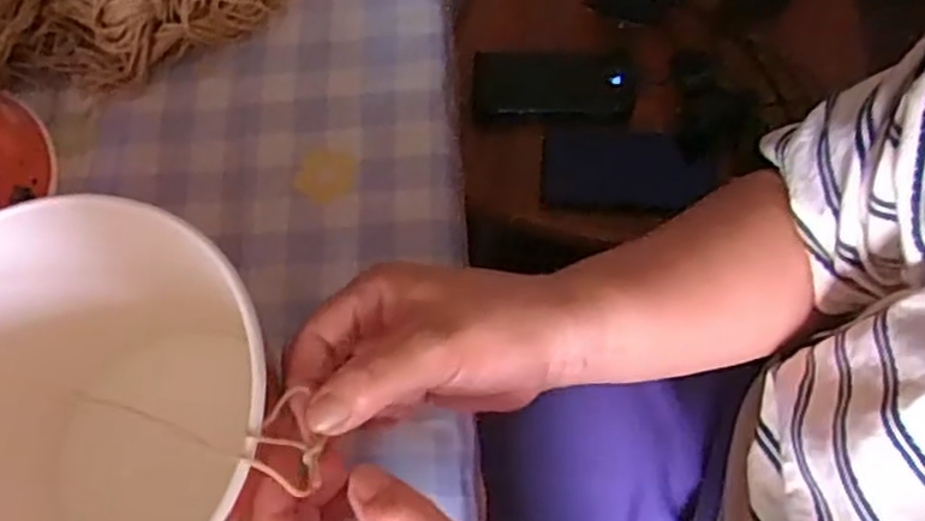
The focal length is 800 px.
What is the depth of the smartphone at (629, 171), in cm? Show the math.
Edges: (541, 166), (717, 175)
Real size across the view ≈ 16.9 cm
Apparent size = sqrt((717 - 541)^2 + (175 - 166)^2) = 176 px
Distance from the camera = focal length * real size / apparent size = 800 * 16.9 / 176 = 76.8 cm
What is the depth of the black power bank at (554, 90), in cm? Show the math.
Edges: (471, 86), (636, 86)
Real size across the view ≈ 16.1 cm
Apparent size = 636 - 471 = 165 px
Distance from the camera = focal length * real size / apparent size = 800 * 16.1 / 165 = 78.1 cm
